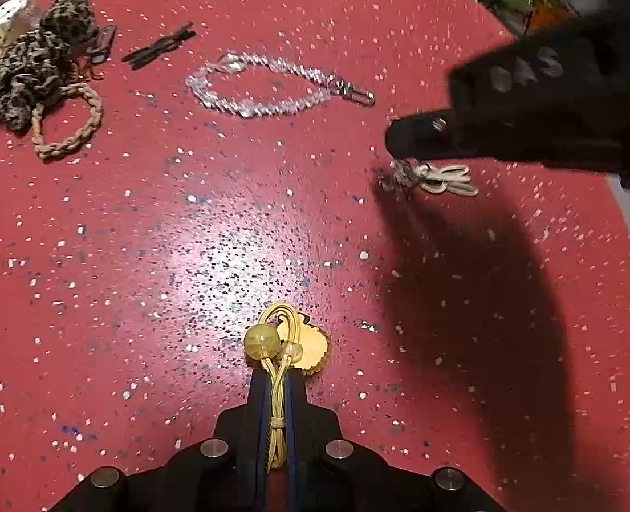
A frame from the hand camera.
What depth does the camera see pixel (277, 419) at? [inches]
about 4.2 in
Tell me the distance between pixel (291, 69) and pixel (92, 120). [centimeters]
about 12.4 cm
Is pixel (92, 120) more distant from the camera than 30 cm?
no
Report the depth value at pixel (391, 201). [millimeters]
about 177 mm
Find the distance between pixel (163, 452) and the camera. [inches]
about 4.4 in
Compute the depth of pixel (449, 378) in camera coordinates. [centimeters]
about 14.9 cm
